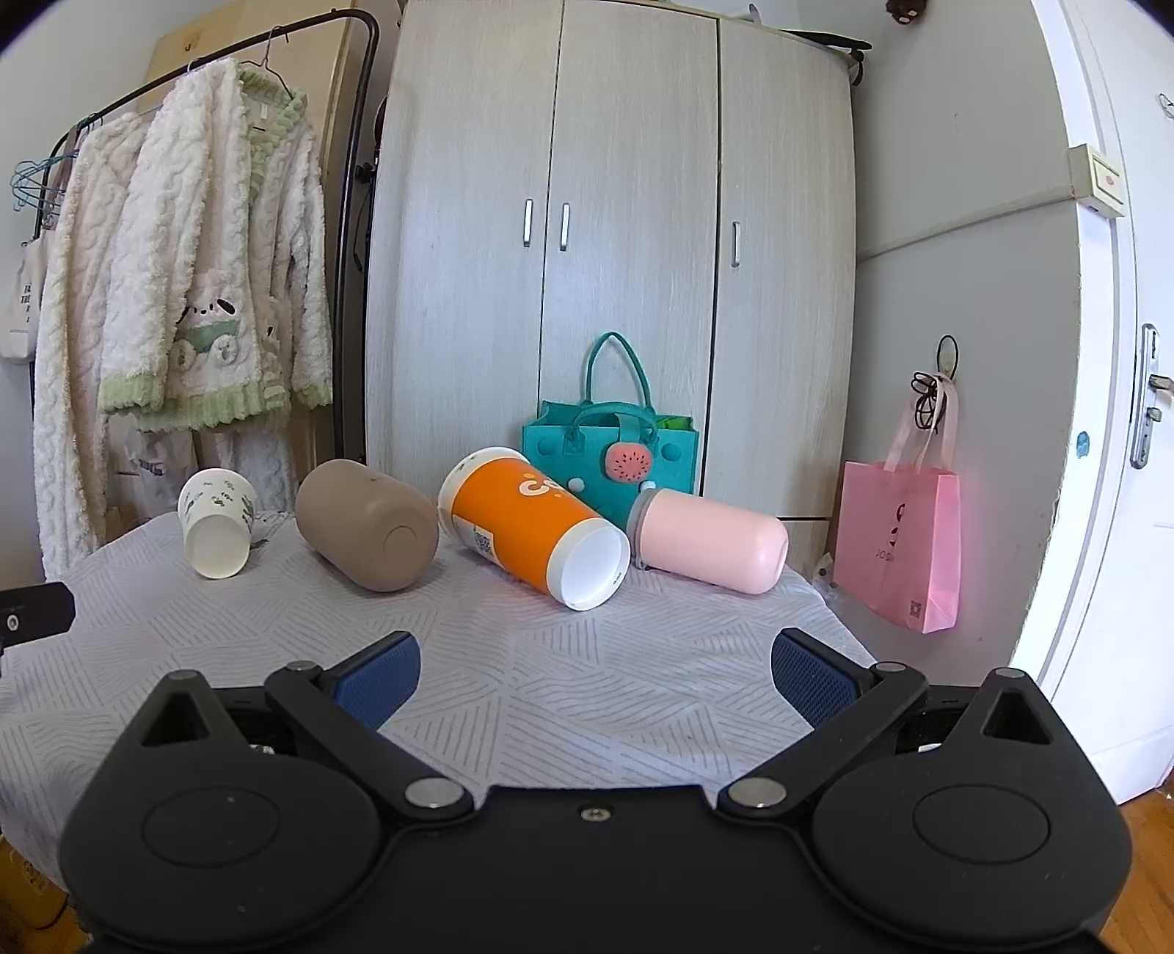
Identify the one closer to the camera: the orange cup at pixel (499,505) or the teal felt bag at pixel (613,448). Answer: orange cup
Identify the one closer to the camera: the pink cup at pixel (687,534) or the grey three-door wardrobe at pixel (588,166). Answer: pink cup
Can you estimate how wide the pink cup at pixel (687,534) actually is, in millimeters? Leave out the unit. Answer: 59
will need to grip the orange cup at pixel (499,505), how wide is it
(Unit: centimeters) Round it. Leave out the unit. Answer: 7
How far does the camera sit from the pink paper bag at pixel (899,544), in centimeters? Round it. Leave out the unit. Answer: 85
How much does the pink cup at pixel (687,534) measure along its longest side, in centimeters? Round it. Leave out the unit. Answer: 12
